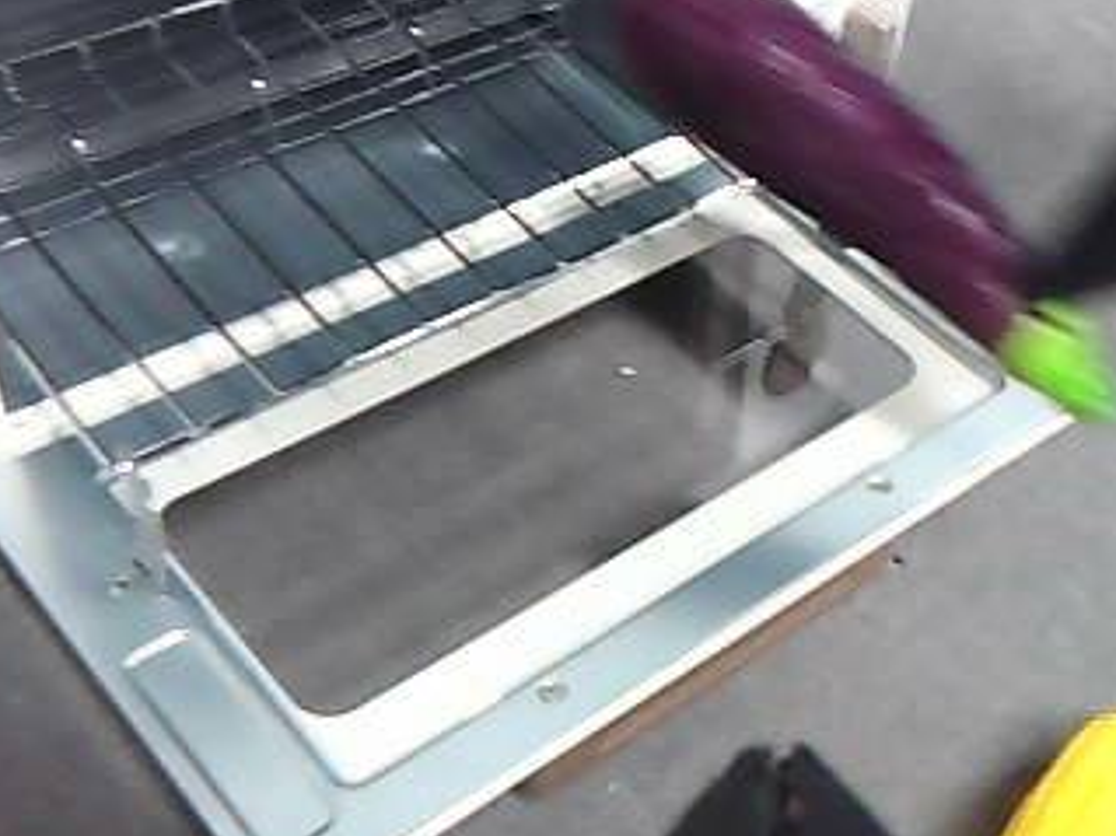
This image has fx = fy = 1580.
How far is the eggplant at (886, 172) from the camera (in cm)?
36.0
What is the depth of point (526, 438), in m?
0.525
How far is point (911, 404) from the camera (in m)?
0.494
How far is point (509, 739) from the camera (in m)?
0.395
